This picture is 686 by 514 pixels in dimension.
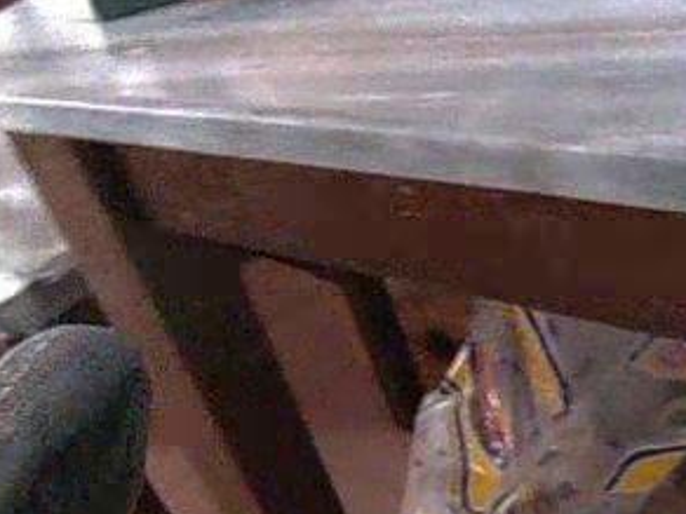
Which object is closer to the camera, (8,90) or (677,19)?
(677,19)

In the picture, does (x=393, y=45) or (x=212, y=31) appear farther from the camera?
(x=212, y=31)

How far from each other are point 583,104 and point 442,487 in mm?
802

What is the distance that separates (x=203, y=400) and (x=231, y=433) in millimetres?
34

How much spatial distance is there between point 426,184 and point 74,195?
0.871ft

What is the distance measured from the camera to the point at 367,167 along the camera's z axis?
11.41 inches

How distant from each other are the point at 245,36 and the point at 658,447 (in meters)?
0.62

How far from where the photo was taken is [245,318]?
0.58m

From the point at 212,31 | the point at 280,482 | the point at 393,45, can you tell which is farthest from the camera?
the point at 280,482

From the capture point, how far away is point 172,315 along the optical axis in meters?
0.55

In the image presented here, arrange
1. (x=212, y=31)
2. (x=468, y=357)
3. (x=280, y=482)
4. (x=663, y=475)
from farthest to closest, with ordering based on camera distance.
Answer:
(x=468, y=357) > (x=663, y=475) > (x=280, y=482) > (x=212, y=31)

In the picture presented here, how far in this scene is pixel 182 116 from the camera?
34.0 cm

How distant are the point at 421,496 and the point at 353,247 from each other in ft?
2.42

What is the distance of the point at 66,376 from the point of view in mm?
87

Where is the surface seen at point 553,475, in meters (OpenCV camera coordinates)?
(0.202, 0.210, 0.898)

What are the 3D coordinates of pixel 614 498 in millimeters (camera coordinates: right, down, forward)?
(257, 229, 880)

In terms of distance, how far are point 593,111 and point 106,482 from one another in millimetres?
190

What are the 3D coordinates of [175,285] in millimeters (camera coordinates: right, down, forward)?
(-93, 16, 541)

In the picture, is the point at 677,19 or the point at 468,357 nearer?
the point at 677,19

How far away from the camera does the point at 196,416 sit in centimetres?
59.7

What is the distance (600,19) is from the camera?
29.4 centimetres

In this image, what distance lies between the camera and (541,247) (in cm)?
27.3

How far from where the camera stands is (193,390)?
0.57 metres
